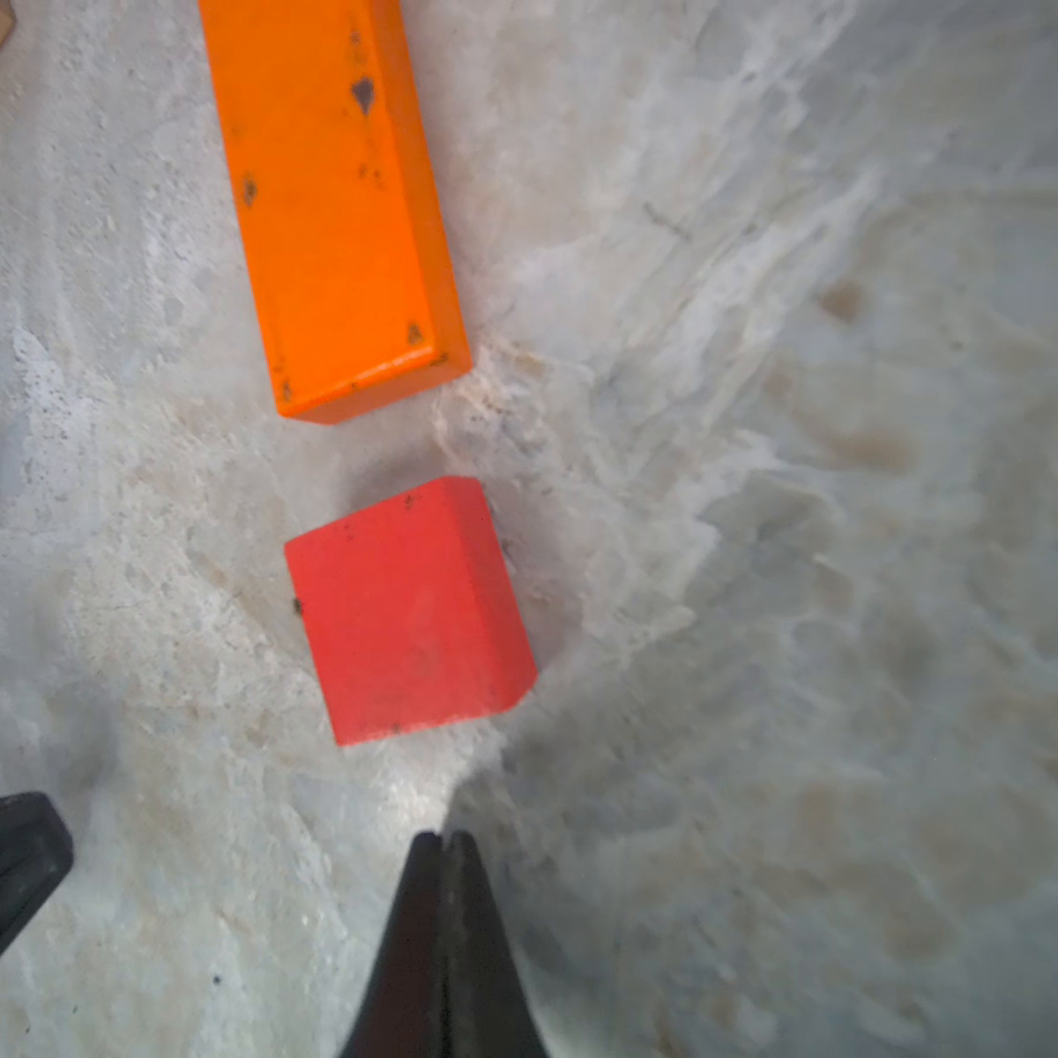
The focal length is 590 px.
breadth of the red block at (402, 582)	3.1 cm
the long orange bar at (349, 266) depth from viewpoint	8.5 cm
